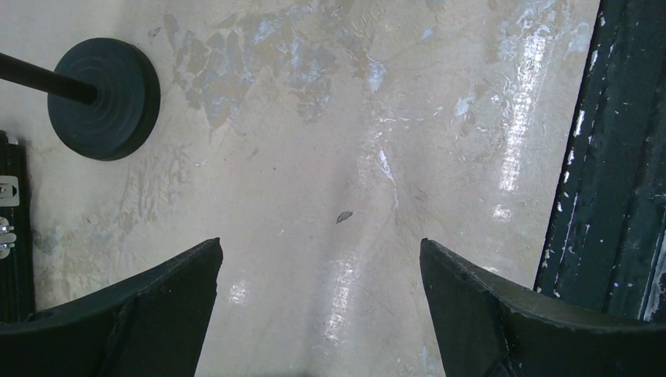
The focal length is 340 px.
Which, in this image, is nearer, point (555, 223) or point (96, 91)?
point (555, 223)

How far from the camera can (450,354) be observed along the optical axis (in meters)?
0.110

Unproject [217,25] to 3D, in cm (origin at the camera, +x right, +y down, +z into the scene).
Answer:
(-10.3, -14.2, 28.7)

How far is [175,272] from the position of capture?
0.341 feet

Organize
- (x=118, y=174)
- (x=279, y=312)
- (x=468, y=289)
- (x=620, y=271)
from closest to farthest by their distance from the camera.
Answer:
(x=468, y=289), (x=620, y=271), (x=279, y=312), (x=118, y=174)

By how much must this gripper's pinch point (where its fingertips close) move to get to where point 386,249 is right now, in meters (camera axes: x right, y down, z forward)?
(0.044, 0.019, 0.105)

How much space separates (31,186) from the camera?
12.92 inches

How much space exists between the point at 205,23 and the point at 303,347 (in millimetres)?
284

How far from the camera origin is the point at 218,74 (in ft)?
0.939

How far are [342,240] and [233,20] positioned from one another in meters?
0.206

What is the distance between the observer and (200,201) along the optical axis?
288mm

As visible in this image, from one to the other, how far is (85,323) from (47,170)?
0.350m

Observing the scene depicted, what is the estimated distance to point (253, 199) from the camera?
278 mm

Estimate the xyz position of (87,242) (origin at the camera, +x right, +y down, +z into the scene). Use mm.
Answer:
(-235, 48, 313)

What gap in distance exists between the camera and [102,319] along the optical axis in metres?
0.072

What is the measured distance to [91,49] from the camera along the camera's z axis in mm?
297

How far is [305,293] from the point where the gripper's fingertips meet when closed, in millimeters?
132

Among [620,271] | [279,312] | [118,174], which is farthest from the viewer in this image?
[118,174]

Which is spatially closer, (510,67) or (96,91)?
(510,67)

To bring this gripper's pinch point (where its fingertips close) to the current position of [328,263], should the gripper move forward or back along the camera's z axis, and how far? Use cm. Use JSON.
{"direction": "forward", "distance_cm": 11.5}

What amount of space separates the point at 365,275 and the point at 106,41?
0.303 meters

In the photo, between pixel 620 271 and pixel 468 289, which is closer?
pixel 468 289

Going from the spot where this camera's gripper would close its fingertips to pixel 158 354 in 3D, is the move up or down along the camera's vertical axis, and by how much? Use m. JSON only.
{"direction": "down", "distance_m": 0.021}

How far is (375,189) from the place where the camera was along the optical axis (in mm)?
256

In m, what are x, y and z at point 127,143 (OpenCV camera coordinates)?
(-0.184, -0.042, 0.292)

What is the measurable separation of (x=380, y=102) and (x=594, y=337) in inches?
8.88
